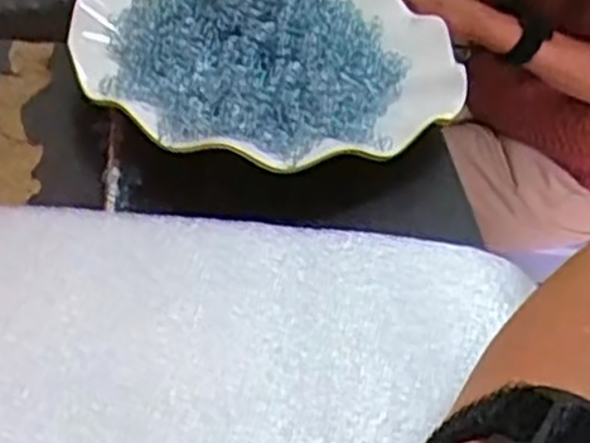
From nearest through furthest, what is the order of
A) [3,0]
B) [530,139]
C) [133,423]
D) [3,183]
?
1. [133,423]
2. [3,183]
3. [3,0]
4. [530,139]

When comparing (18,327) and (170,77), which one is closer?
(18,327)

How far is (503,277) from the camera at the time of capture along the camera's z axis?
0.34 m

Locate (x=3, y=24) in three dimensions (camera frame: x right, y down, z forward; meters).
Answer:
(-0.288, -0.194, 0.875)

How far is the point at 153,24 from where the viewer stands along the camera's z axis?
1.418 ft

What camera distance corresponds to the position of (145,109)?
379mm

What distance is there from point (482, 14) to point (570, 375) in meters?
0.75

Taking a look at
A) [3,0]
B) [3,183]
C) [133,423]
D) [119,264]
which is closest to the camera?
[133,423]

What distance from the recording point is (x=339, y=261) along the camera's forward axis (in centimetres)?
33.6

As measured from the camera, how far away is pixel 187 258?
0.33 meters

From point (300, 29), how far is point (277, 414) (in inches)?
8.05

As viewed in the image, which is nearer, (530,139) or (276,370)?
(276,370)

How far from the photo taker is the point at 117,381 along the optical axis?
0.28m

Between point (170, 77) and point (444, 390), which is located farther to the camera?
point (170, 77)

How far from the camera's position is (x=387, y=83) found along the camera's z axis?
0.43m

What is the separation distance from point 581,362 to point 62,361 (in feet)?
0.52

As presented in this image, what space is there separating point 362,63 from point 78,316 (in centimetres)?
19.3

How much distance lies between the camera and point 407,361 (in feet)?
1.00

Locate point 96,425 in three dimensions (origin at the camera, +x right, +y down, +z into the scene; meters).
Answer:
(-0.061, 0.062, 0.272)

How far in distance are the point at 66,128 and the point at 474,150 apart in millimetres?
703

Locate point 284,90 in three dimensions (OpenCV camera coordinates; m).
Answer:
(-0.005, -0.057, 0.389)

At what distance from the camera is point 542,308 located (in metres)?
0.27

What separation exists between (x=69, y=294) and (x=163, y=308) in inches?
1.27
